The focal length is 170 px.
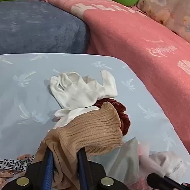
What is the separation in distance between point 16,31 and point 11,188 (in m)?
0.529

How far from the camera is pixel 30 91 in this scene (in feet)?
0.954

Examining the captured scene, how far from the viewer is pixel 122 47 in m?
0.588

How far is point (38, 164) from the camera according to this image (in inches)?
3.36

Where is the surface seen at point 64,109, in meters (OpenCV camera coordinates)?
(-0.049, 0.023, 0.262)

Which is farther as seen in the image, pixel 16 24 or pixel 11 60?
pixel 16 24

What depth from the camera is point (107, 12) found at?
27.69 inches

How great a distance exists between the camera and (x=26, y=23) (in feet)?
1.725

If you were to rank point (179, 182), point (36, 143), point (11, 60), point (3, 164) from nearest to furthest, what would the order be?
point (3, 164)
point (36, 143)
point (179, 182)
point (11, 60)

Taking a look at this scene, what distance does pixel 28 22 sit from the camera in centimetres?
53.8

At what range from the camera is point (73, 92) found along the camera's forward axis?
299 mm

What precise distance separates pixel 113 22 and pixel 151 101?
15.12 inches

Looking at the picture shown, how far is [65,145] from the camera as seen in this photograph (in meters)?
0.099

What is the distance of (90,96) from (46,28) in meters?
0.409

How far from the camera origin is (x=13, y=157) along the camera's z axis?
0.645ft

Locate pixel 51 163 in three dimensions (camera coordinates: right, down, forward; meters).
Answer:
(-0.026, 0.042, 0.091)

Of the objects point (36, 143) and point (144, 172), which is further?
point (36, 143)

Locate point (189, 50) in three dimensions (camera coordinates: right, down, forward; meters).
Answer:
(0.539, -0.255, 0.796)

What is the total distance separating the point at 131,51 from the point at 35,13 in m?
0.434

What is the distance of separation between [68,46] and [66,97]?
424mm

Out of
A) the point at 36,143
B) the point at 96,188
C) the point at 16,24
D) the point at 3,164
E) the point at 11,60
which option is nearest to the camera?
the point at 96,188

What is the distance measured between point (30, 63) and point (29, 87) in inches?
3.12

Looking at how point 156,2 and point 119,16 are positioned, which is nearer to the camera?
point 119,16
